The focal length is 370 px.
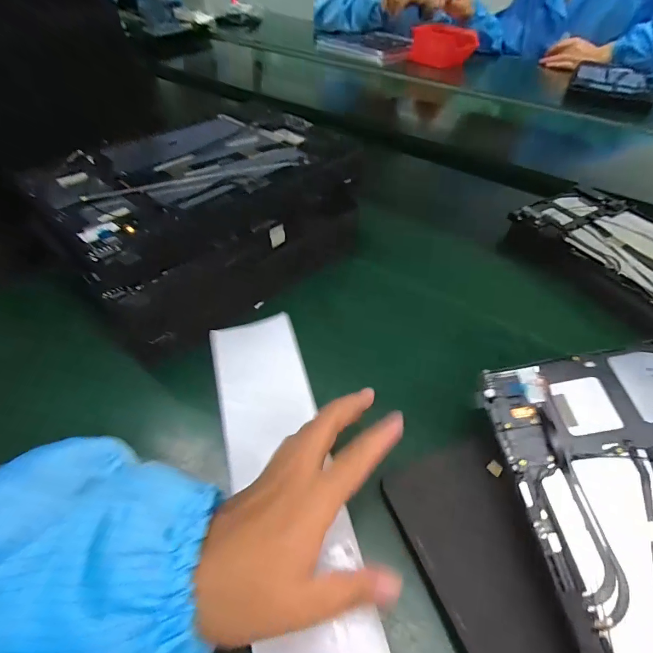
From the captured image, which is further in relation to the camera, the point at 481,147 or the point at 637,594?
the point at 481,147

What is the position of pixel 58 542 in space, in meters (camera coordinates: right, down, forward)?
(-0.106, 0.086, 0.146)

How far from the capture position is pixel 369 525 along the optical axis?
0.737 ft

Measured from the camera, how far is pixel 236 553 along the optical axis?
16.6 centimetres

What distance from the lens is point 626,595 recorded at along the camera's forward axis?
167 mm

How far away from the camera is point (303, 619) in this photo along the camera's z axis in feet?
0.525

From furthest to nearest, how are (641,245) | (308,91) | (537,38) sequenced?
(308,91), (537,38), (641,245)

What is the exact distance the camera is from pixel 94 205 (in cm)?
25.7

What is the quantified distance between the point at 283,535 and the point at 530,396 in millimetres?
161

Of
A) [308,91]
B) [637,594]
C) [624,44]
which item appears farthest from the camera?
[308,91]

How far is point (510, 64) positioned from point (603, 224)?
913mm

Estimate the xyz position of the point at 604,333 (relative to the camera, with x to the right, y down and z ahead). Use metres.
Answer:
(0.259, 0.007, 0.342)

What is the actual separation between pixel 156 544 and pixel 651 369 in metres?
0.280

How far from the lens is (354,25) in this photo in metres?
1.074

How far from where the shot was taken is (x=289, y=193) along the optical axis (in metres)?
0.312

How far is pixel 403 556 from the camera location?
0.218 m

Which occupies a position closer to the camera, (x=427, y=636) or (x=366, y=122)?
(x=427, y=636)

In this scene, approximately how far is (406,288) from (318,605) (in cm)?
30.1

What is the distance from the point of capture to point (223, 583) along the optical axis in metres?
0.158

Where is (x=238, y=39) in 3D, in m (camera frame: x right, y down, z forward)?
(-0.274, -0.892, 1.140)

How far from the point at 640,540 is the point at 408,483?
0.379 feet

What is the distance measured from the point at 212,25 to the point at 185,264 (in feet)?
3.955

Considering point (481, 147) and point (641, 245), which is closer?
point (641, 245)
